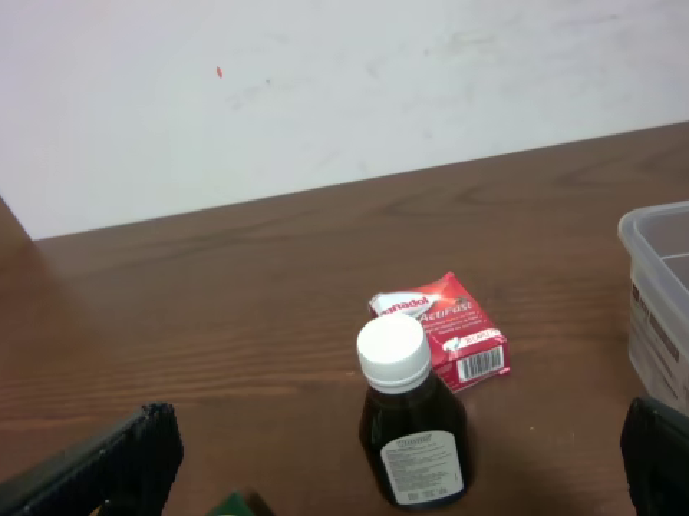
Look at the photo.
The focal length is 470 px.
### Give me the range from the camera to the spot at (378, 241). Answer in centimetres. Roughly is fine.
roughly 48cm

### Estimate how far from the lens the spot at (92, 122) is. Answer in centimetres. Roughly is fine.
roughly 61cm

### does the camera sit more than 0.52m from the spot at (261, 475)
no

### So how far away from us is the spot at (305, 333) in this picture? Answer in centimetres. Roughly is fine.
roughly 39cm

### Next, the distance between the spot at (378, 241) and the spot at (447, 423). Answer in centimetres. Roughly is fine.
roughly 29cm

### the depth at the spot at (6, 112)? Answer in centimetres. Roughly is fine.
roughly 61cm

